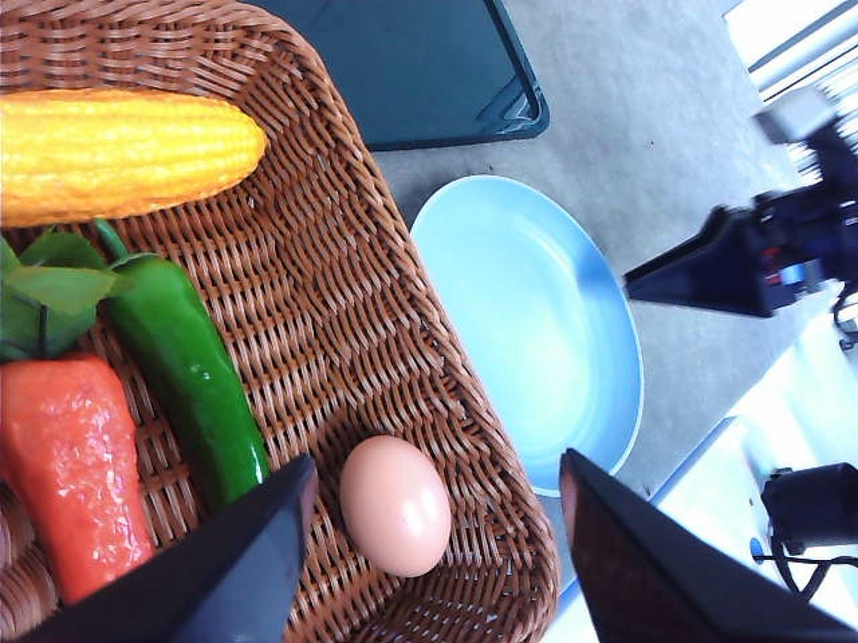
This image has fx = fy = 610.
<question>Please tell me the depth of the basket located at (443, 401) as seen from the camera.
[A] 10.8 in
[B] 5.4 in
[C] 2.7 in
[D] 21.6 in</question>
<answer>A</answer>
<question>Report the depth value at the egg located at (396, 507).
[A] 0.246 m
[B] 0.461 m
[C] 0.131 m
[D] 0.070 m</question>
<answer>A</answer>
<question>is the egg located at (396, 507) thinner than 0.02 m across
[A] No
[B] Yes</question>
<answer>A</answer>
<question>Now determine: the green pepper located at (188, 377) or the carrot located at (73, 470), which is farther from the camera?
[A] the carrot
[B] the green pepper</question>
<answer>B</answer>
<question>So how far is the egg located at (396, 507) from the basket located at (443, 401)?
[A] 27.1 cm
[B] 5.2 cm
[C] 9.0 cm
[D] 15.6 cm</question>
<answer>B</answer>
